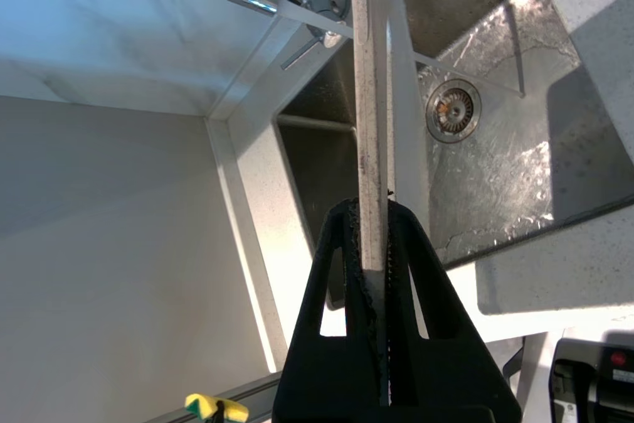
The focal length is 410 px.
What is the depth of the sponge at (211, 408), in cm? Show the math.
True size ≈ 9.7 cm
Endpoints: (185, 403), (247, 416)
Size in the image = √((247 - 185)² + (416 - 403)²) = 63 px
Depth = focal length · true size / size in the image = 410 · 9.7 / 63 = 63.1 cm
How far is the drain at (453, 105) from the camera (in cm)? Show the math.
True size ≈ 11.4 cm
Endpoints: (453, 80), (453, 142)
Size in the image = 142 - 80 = 62 px
Depth = focal length · true size / size in the image = 410 · 11.4 / 62 = 75.4 cm
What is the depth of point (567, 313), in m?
0.426
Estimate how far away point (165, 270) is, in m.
0.754
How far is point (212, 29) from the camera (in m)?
0.679
